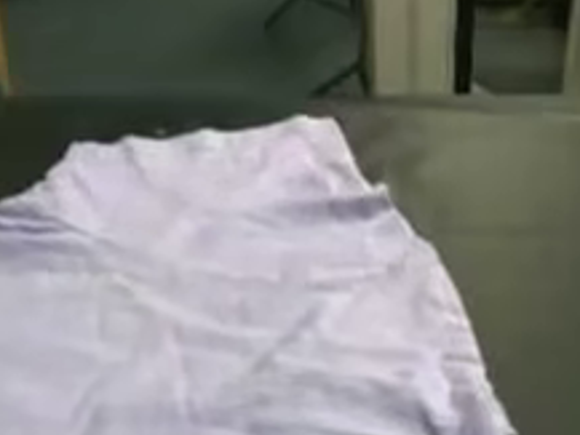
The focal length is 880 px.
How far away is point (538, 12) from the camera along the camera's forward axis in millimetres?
3336

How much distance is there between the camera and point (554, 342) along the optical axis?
1.085 ft

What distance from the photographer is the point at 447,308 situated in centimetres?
35.2

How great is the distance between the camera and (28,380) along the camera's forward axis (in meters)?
0.327

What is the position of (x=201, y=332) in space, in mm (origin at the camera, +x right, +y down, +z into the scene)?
(-35, 46, 346)

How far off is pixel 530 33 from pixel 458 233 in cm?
292.7

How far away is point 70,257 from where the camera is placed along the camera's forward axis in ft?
1.311

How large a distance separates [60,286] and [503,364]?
0.621ft

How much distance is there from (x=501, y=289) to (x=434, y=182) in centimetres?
9.8

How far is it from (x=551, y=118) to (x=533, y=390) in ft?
0.783

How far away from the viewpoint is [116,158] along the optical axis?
48.5 cm

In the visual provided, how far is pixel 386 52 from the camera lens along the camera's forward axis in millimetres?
1251

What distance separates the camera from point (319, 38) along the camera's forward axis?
3.187 m

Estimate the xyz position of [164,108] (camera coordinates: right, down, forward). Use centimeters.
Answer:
(-7.7, -6.6, 54.9)

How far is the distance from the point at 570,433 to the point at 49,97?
1.322ft

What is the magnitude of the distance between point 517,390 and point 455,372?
0.89 inches

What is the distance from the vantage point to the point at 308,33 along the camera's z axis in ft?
10.672

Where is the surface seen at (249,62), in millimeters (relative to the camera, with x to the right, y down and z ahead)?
(-132, -512, 2995)
